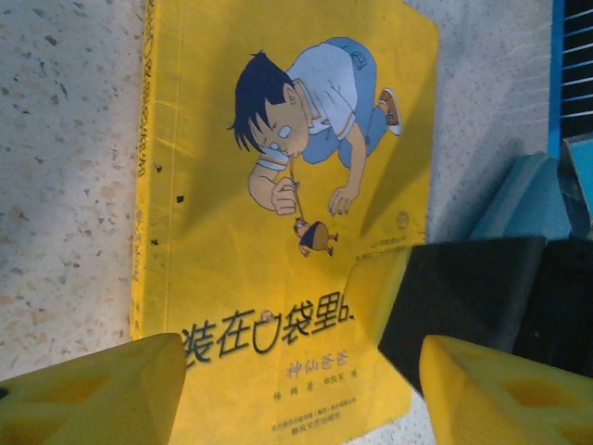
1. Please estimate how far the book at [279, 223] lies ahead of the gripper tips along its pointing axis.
It's 5.7 centimeters.
